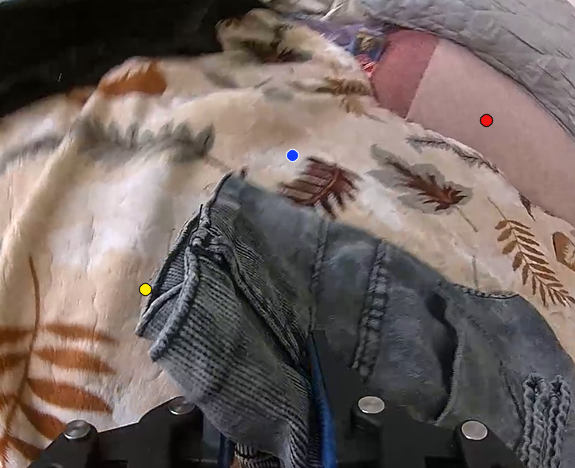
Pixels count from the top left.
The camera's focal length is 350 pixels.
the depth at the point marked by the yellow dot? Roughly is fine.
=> 17 cm
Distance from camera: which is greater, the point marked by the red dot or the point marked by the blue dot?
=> the point marked by the red dot
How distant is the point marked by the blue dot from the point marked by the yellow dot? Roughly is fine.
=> 20 cm
